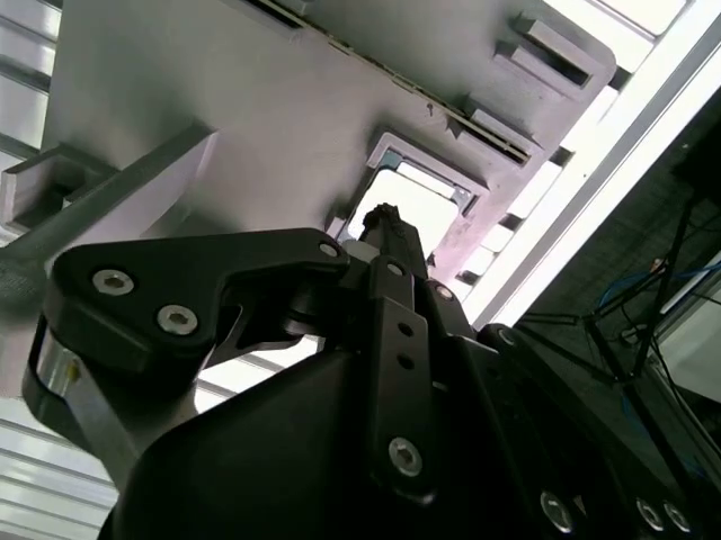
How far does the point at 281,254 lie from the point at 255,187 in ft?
0.423

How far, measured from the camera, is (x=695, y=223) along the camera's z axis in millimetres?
1101

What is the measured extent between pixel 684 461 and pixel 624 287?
54.3 centimetres

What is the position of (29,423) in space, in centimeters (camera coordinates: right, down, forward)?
(-25.5, 12.2, 34.2)

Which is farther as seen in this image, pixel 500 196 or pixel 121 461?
pixel 500 196

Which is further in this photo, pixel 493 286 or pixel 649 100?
pixel 493 286

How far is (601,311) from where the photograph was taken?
44.10 inches

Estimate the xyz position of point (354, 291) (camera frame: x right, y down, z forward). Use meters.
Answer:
(-0.001, 0.007, 0.115)

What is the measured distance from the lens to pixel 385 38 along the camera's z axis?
0.613 feet

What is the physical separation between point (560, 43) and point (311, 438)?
0.166 metres

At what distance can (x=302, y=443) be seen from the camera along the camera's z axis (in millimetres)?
68

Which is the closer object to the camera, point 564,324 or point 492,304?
point 492,304

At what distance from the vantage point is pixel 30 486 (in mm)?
385

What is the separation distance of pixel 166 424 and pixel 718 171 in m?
1.316

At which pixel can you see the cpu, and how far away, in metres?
[428, 209], 0.209 metres

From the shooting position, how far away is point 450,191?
0.206m

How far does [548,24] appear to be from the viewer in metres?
0.176

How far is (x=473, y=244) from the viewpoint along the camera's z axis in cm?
23.6
